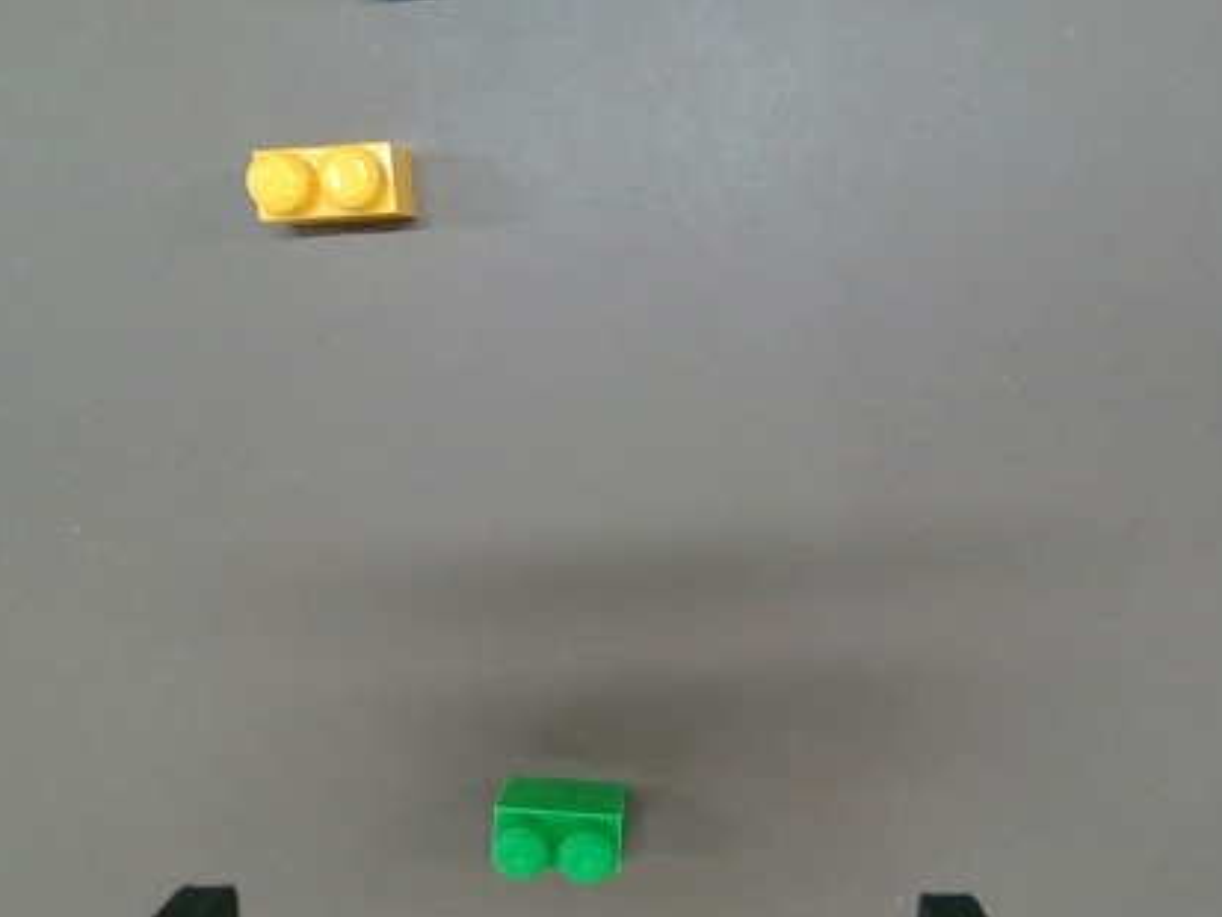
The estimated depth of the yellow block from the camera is 49.8 centimeters.
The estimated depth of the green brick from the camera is 55.4 centimeters.
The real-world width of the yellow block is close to 3.4 centimeters.
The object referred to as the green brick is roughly 6.1 centimeters long.
